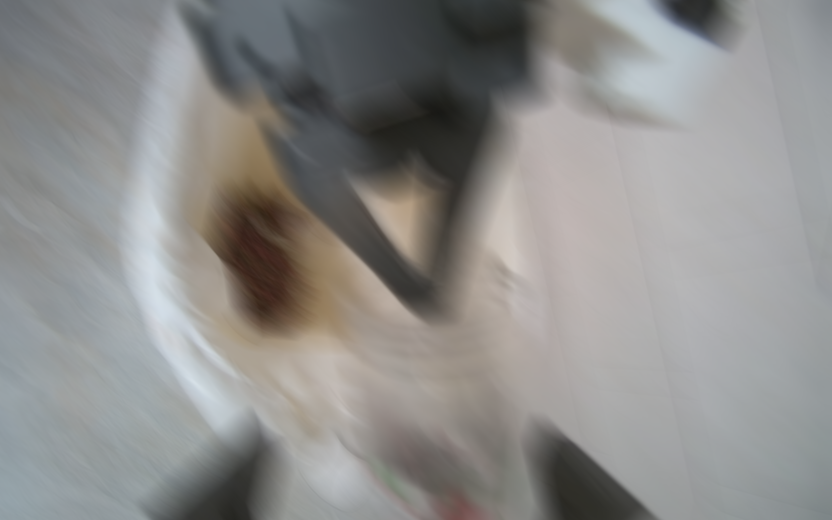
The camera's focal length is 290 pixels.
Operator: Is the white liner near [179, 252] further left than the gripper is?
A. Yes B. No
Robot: A.
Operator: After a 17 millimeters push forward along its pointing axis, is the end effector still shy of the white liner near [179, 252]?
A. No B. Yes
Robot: B.
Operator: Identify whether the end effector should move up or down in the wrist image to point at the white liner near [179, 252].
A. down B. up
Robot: B.
